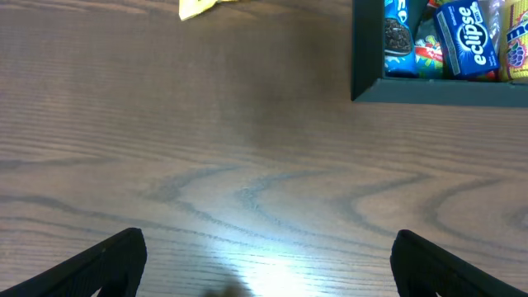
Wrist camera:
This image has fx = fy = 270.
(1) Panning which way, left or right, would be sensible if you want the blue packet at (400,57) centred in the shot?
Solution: right
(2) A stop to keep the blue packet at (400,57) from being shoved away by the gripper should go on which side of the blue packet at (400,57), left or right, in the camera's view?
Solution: right
